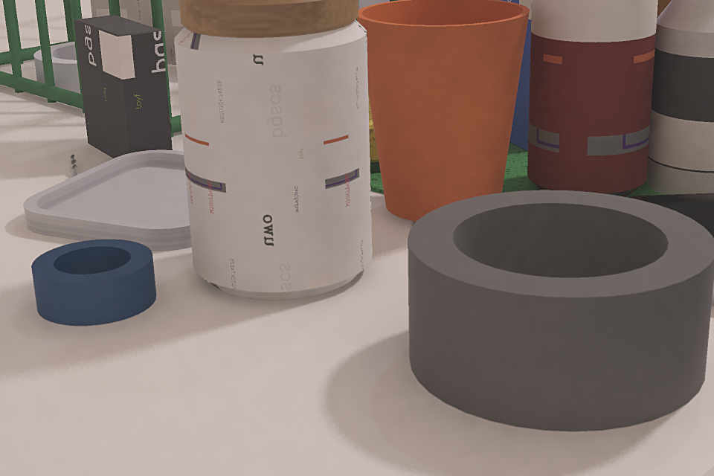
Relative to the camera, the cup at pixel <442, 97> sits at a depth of 528 mm.
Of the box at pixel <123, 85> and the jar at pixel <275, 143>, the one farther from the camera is the box.
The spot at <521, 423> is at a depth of 377 mm.
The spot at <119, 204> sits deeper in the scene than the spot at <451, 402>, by 207 mm.
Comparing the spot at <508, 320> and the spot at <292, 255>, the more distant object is the spot at <292, 255>.
